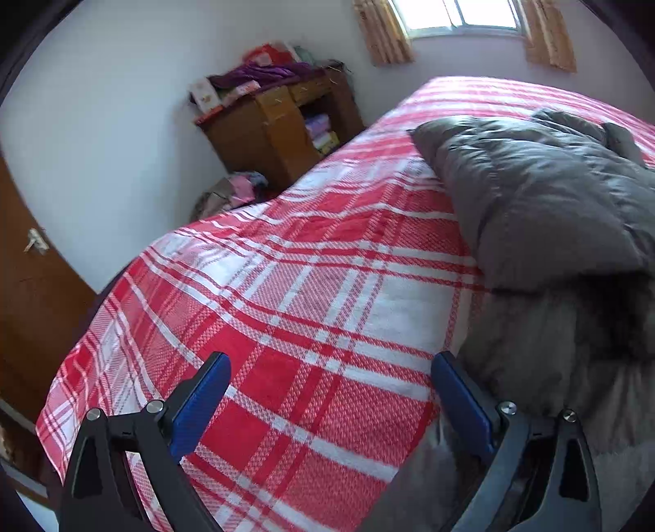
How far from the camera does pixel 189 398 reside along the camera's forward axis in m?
0.07

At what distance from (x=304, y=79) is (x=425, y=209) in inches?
64.94

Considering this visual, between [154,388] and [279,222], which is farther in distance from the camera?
[279,222]

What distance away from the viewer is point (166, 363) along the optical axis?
153 mm

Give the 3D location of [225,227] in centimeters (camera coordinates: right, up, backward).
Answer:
(-12.5, 6.9, -29.2)

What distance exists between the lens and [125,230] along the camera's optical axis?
1110mm

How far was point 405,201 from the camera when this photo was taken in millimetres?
197

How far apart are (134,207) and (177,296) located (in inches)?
56.18

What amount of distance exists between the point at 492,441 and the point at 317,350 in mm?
95

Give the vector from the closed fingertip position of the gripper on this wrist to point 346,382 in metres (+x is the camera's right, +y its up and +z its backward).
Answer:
(0.009, -0.011, 0.018)

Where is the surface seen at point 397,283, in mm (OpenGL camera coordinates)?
(40, 0, -144)

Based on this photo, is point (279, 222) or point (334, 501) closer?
point (334, 501)

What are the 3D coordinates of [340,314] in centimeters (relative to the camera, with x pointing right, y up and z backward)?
(0.7, -1.7, -14.2)

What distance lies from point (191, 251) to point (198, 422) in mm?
221

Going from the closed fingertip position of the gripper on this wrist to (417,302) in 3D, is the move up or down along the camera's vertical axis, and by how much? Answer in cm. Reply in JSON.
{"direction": "up", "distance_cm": 2.5}

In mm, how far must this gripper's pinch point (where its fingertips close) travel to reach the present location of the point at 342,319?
19

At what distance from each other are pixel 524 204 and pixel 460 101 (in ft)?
1.69

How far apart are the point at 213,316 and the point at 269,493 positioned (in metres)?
0.13

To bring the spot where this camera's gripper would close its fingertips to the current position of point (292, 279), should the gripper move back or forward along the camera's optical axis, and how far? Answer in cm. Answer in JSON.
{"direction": "forward", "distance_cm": 4.5}

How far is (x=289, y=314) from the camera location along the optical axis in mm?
153

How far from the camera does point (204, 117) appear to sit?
47.58 inches

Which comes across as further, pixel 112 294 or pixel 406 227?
pixel 112 294

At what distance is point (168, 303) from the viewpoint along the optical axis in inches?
8.10

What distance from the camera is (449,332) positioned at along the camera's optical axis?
11.2 cm

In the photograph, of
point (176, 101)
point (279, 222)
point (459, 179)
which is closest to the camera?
point (459, 179)

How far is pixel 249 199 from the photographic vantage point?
4.389 ft

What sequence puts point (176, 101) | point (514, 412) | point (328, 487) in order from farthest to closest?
point (176, 101)
point (328, 487)
point (514, 412)
